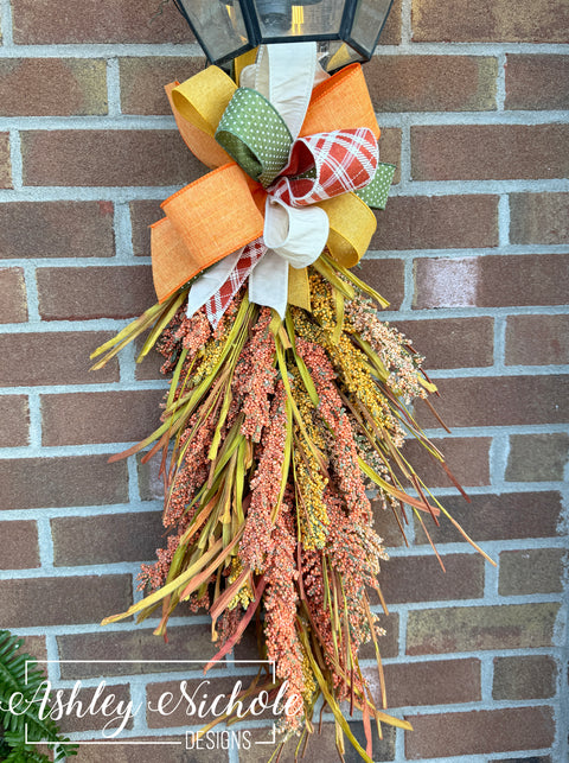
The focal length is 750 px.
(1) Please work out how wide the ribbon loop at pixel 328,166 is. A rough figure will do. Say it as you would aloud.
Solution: Sixty millimetres
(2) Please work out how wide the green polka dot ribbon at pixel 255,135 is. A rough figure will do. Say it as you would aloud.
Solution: Fifty-nine millimetres
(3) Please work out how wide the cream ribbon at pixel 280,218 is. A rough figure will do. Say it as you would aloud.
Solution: Fifty-three millimetres
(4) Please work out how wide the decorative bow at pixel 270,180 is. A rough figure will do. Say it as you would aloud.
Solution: Two hundred seventy-nine millimetres
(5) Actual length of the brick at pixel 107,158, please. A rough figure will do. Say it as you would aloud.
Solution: One hundred ninety-eight millimetres
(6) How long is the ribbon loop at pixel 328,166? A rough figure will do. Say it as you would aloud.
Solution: One hundred eight millimetres
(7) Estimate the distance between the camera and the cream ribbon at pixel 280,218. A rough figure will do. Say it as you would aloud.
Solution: Seven hundred twenty-eight millimetres
